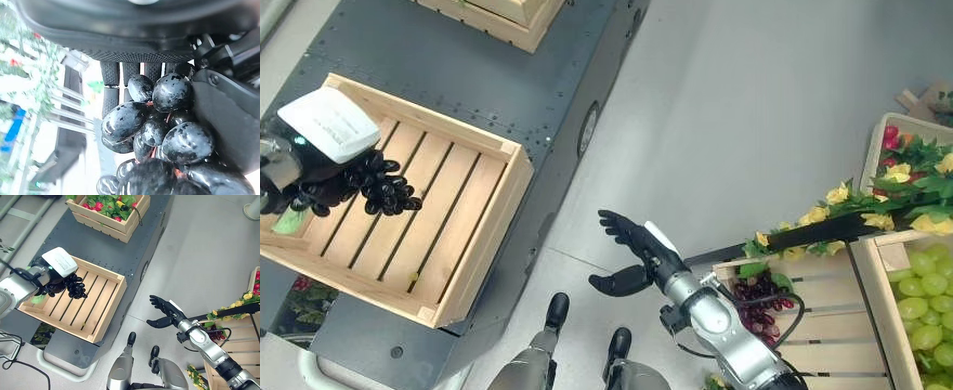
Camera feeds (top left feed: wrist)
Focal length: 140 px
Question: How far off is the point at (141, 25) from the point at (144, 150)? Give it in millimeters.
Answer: 66 mm

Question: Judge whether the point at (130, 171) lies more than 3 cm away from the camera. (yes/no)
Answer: yes

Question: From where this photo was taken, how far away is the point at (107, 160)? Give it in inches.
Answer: 24.5 in

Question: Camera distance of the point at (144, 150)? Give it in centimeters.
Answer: 8.2 cm

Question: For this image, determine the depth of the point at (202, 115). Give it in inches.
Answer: 2.6 in

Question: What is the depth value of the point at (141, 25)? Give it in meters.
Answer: 0.054 m

